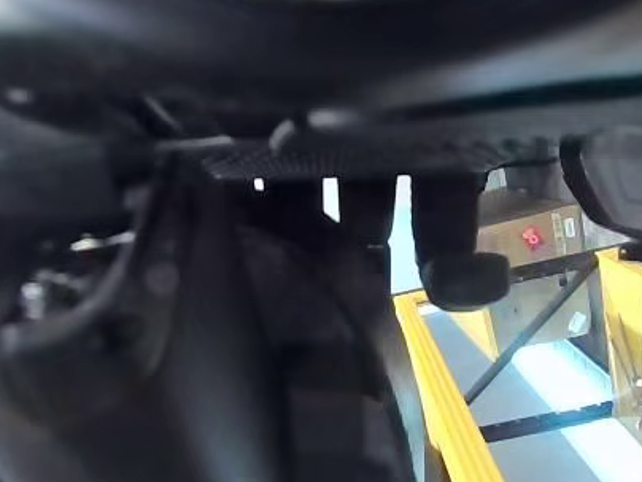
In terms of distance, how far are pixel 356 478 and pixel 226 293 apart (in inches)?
1.53

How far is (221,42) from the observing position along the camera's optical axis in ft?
0.17

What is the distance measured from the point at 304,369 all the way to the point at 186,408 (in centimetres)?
2.4

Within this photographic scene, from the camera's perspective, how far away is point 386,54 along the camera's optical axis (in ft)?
0.18

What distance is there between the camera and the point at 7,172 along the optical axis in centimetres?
5.5

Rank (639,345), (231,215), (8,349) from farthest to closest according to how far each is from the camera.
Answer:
(639,345)
(231,215)
(8,349)

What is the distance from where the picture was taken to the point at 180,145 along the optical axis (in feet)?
0.20

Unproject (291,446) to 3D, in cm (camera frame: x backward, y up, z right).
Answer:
(-7.6, -3.3, -0.5)

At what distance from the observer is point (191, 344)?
60mm

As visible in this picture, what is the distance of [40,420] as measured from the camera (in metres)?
0.05

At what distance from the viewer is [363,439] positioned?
7.8 centimetres

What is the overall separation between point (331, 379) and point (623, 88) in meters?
0.06

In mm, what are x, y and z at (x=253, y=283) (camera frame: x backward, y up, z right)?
(-80, -7, -11)

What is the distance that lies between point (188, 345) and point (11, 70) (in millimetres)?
37

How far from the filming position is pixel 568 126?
0.06m

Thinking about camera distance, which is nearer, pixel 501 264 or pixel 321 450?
pixel 321 450

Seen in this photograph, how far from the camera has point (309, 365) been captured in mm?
80

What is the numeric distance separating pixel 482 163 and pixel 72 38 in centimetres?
5.8

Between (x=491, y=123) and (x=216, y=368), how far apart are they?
0.161 feet

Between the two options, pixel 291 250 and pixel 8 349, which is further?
pixel 291 250

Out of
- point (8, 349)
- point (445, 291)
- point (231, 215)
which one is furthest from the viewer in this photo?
point (445, 291)

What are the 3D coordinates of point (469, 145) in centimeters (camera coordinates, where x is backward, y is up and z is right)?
(-6.9, 1.3, 2.1)

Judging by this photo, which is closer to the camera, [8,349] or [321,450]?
[8,349]
